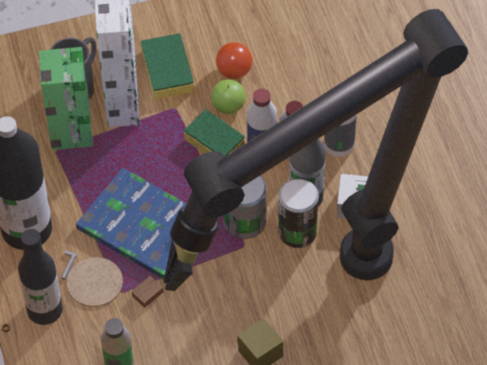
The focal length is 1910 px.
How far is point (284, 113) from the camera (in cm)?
328.2
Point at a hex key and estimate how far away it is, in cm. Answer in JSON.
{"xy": [69, 264], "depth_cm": 323.3}
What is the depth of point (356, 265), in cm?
319.5
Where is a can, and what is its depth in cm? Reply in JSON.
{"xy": [249, 211], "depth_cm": 318.9}
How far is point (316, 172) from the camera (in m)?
3.203
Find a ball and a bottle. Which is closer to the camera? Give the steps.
Ball: at (233, 60), depth ≈ 340.0 cm
Bottle: at (39, 280), depth ≈ 306.1 cm
Compare the depths: 306.1 < 340.0
Closer to the camera: bottle
